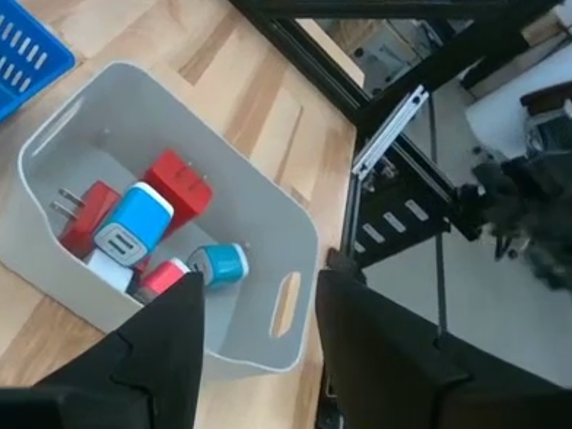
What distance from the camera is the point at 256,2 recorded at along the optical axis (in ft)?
2.114

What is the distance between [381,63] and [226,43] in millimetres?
3195

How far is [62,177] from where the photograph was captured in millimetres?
315

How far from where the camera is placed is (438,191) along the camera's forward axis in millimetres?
784

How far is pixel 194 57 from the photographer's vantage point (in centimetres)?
51.4

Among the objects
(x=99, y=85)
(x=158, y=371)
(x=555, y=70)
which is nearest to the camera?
(x=158, y=371)

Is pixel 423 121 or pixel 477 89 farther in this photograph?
pixel 477 89

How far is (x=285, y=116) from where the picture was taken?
1.957 feet

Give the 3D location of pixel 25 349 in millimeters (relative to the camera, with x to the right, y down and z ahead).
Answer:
(-147, 77, 251)

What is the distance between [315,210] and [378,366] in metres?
0.467

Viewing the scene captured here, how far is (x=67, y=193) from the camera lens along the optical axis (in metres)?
0.295

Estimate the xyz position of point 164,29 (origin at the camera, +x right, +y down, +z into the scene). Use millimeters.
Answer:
(-132, -200, 497)

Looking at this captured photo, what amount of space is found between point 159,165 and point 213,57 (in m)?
0.275

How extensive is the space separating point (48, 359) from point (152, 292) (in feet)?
0.238

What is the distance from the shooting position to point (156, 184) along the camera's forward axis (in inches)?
12.28

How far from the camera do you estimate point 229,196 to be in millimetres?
362

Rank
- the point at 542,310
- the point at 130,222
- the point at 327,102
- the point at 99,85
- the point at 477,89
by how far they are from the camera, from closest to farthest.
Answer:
the point at 130,222 → the point at 99,85 → the point at 327,102 → the point at 542,310 → the point at 477,89

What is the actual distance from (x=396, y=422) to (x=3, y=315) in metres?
0.252

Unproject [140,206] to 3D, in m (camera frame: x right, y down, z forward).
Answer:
(-0.088, -0.005, 0.279)

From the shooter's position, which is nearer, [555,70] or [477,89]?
[555,70]

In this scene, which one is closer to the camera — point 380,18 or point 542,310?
point 380,18

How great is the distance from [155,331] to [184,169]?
0.264 m

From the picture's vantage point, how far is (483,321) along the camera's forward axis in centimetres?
293.6
